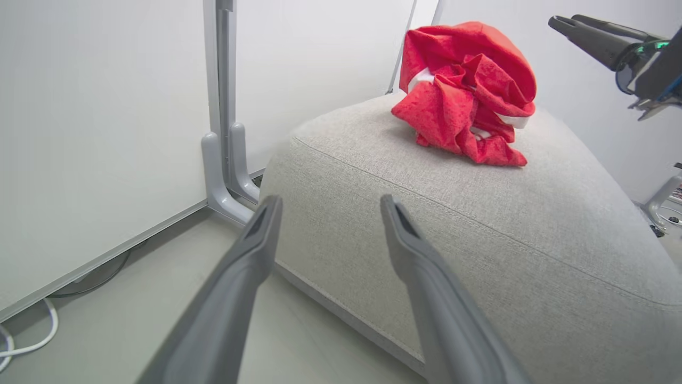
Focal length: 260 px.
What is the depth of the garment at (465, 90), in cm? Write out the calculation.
True size ~ 17.7 cm
Edges: (456, 154), (476, 22)
Size in pixels = sqrt((476 - 456)**2 + (154 - 22)**2) = 134 px
Depth = focal length * true size / size in pixels = 260 * 17.7 / 134 = 34.3 cm
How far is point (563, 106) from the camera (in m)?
1.088
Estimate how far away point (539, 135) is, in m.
0.504
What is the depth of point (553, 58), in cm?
104.3
